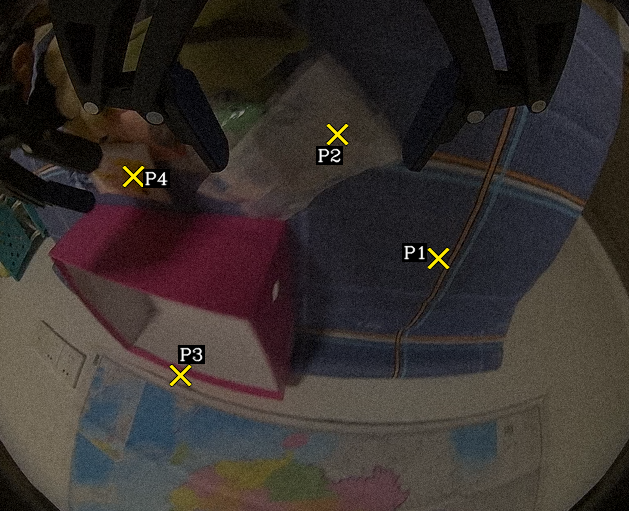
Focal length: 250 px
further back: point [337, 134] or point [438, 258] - Point [438, 258]
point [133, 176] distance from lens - 0.19 m
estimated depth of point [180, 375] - 0.35 m
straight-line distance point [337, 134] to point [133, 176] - 0.19 m
